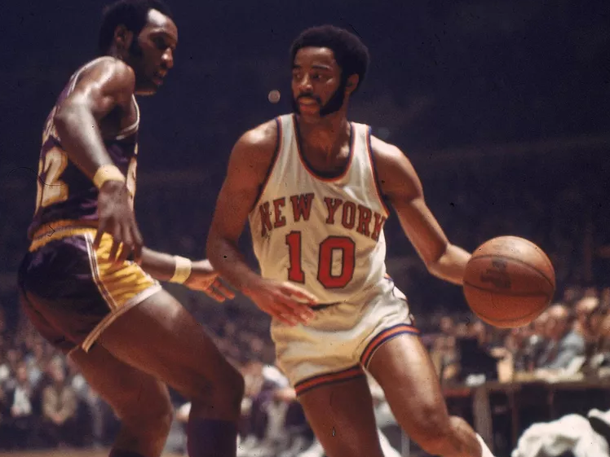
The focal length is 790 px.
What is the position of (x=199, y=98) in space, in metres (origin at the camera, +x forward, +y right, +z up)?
(17.01, -2.27, 2.80)

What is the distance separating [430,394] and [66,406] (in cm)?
1113

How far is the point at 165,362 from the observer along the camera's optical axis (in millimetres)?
2902

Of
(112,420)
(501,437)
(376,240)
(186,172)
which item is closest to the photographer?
(376,240)

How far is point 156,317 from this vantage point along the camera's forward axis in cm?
294

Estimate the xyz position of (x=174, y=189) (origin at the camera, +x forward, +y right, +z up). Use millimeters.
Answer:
(18940, -3105, 935)

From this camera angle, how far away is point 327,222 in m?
3.38

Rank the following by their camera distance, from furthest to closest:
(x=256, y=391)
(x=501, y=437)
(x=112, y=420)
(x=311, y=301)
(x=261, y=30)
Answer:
(x=261, y=30)
(x=112, y=420)
(x=256, y=391)
(x=501, y=437)
(x=311, y=301)

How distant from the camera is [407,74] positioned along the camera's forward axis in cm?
1604

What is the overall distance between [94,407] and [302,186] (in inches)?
422

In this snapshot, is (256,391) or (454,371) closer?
(454,371)

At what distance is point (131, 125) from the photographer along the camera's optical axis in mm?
3183

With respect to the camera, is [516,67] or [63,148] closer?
[63,148]

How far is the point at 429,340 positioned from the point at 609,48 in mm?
6466

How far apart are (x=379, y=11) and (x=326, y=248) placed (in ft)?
37.9

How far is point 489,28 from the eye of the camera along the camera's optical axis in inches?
583

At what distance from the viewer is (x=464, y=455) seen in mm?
3081

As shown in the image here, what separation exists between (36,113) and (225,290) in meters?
13.5

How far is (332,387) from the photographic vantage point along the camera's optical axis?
10.6 feet

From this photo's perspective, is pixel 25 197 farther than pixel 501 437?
Yes

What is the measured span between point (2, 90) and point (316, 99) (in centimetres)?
1520

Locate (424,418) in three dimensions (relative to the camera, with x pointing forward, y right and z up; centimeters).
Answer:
(298, 45, -71)

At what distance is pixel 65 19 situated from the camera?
48.2 ft
